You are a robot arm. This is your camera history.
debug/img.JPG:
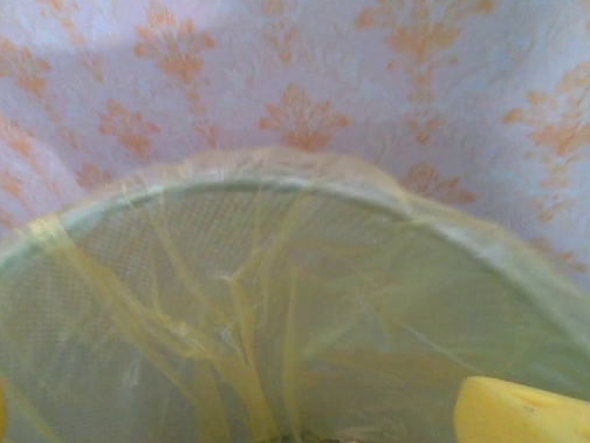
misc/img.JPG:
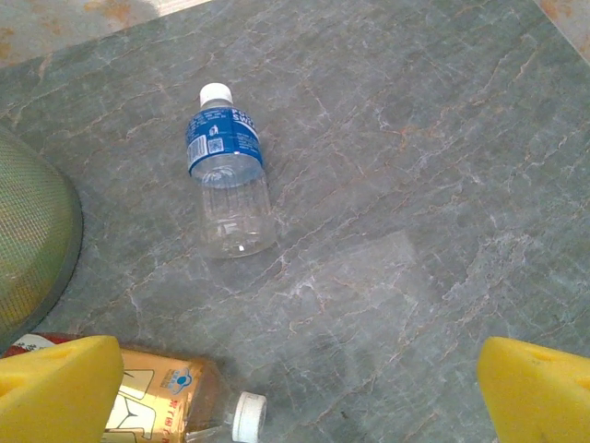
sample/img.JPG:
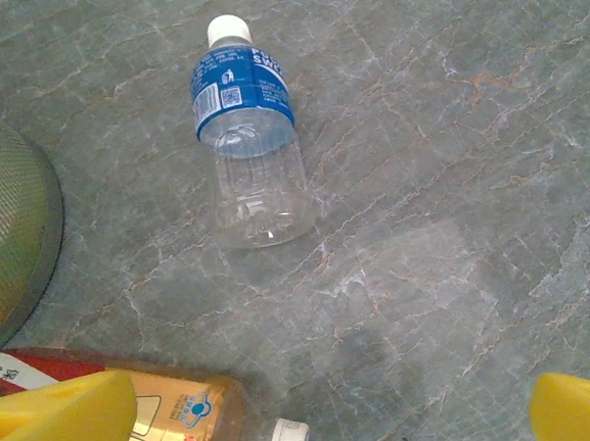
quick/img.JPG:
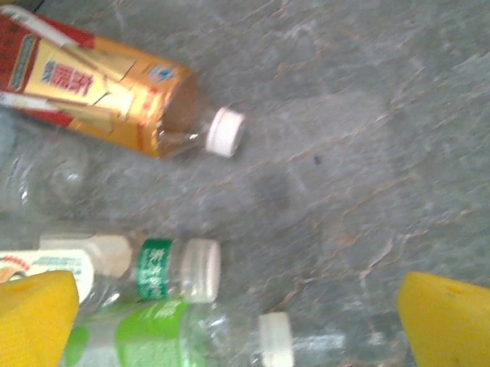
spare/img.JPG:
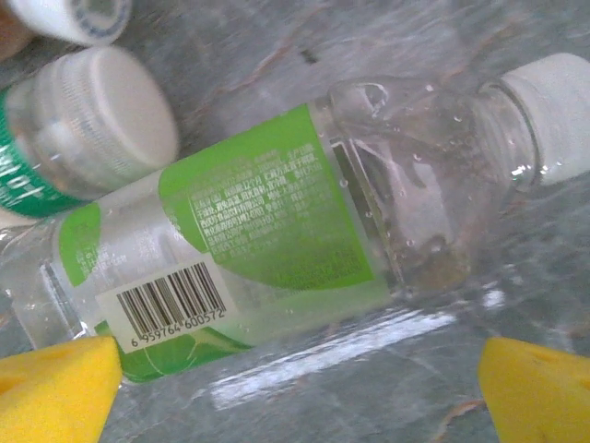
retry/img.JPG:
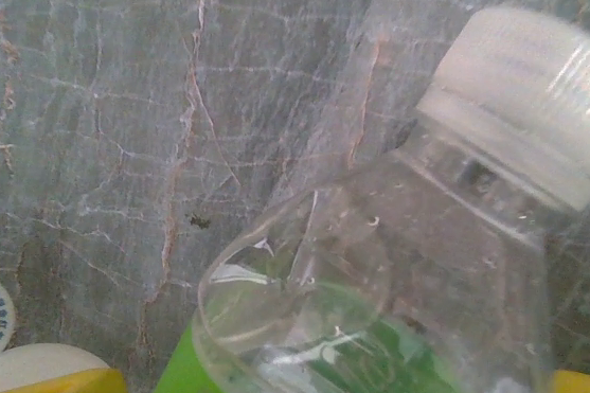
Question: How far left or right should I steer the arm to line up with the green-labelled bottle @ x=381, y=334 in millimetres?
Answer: Right by 10 millimeters.

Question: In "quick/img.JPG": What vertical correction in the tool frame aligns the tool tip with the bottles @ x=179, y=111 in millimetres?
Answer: Up by 12 millimeters.

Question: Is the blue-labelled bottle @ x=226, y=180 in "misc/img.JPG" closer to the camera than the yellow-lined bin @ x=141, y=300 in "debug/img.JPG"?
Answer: No.

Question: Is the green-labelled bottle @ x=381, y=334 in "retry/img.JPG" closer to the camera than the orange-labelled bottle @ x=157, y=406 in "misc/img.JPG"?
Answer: Yes.

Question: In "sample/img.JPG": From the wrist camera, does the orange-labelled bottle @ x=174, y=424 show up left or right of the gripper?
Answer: Left.

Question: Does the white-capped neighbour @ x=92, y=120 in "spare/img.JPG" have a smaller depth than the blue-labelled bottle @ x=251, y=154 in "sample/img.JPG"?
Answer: Yes.

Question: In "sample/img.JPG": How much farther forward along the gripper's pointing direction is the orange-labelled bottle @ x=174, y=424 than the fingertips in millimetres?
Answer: 66 millimeters.

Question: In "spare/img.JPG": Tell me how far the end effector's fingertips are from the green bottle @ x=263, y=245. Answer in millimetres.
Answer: 31 millimeters.

